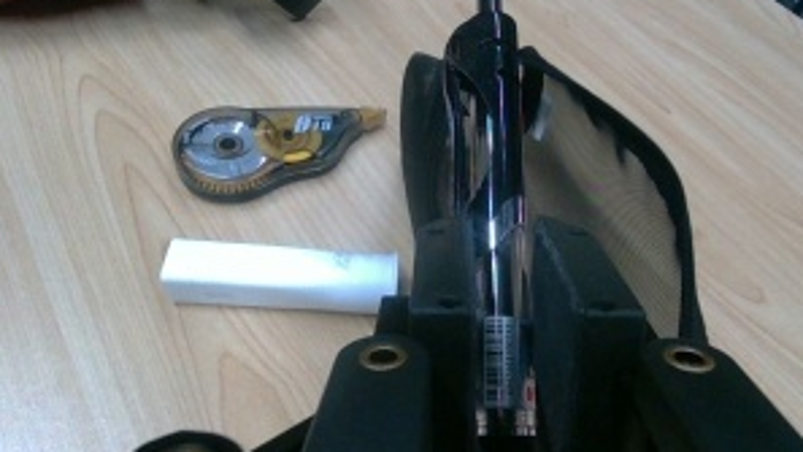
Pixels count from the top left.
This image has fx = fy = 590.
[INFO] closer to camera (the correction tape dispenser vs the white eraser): white eraser
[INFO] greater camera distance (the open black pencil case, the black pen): open black pencil case
